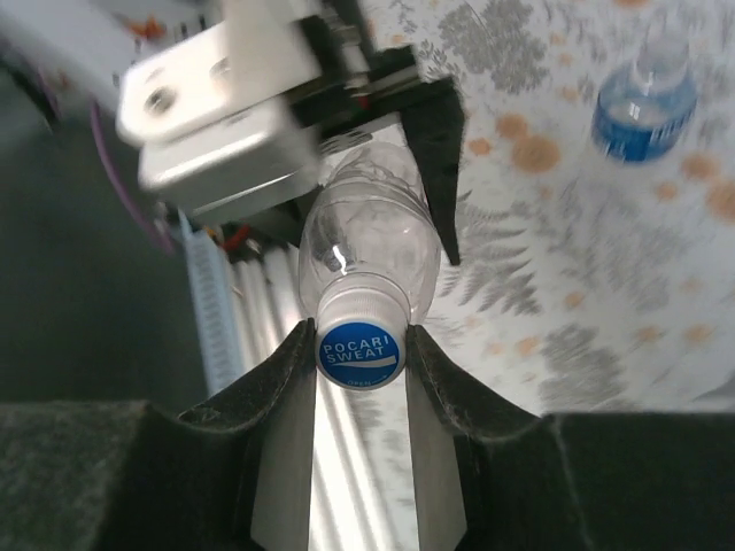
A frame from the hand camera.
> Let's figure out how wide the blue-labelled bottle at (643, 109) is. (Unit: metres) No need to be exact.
About 0.06 metres.
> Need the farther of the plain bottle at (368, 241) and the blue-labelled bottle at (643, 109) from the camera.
The blue-labelled bottle.
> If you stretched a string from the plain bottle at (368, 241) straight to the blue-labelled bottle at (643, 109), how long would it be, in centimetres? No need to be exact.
About 26 centimetres.
